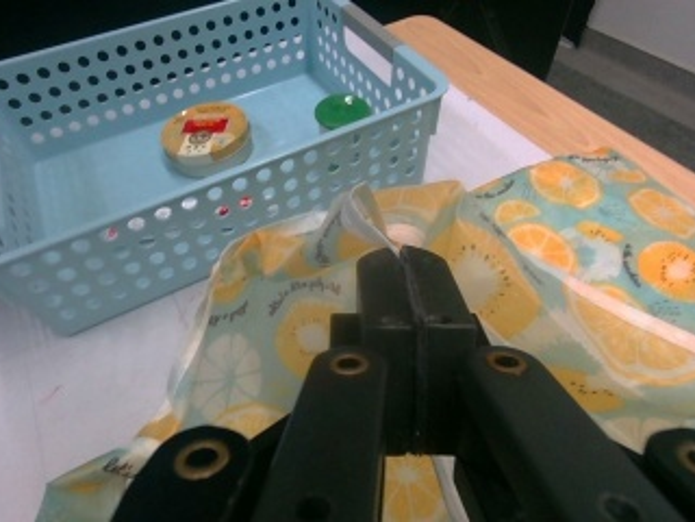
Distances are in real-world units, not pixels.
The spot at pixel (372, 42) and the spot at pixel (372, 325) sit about 31.7 centimetres from each other.
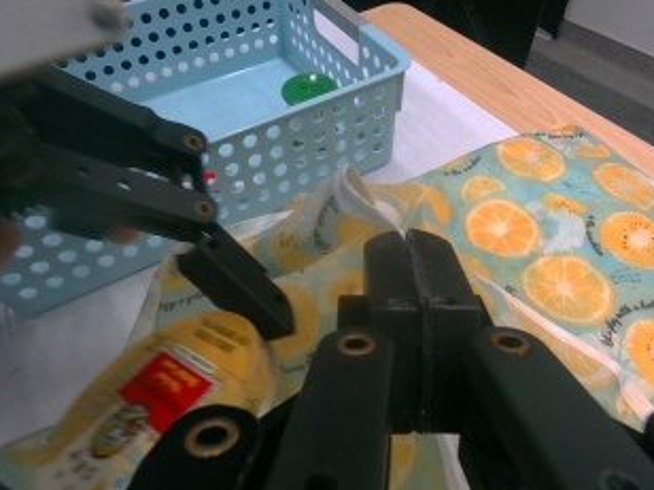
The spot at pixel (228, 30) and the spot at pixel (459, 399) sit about 42.2 centimetres from each other.
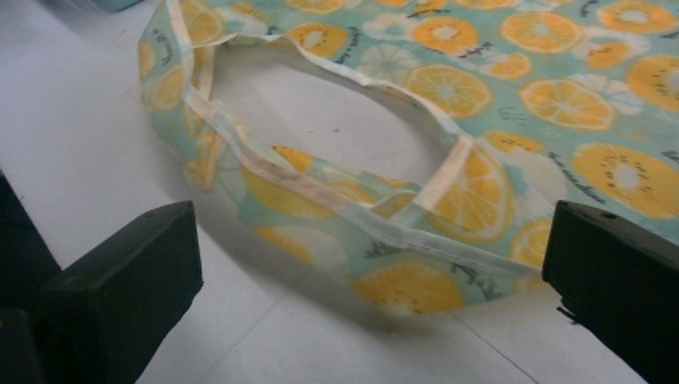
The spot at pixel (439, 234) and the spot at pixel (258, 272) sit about 8.8 centimetres from each other.
